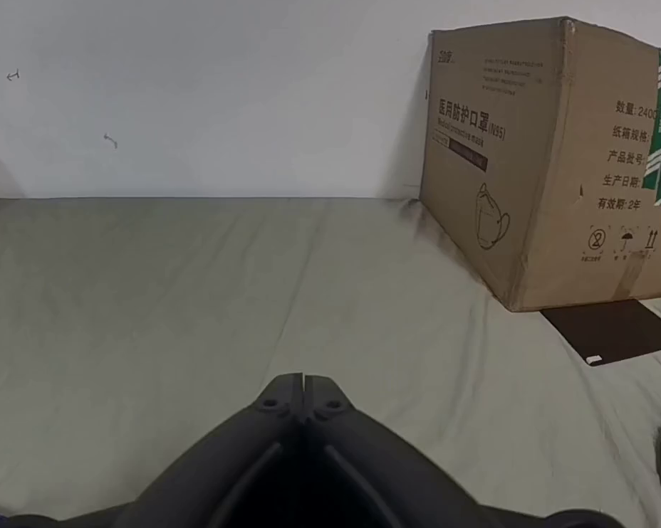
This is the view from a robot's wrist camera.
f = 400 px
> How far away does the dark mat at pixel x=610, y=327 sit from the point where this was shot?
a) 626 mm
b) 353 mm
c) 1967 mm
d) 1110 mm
a
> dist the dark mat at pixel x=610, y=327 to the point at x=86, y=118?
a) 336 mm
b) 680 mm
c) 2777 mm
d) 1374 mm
d
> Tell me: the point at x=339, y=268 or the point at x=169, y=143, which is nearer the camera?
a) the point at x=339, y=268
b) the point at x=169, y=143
a
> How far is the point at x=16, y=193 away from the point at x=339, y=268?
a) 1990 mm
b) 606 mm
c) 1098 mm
c
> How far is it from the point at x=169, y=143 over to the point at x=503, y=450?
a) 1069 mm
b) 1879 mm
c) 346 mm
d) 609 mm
a
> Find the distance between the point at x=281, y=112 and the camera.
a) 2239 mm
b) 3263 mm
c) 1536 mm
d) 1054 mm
d
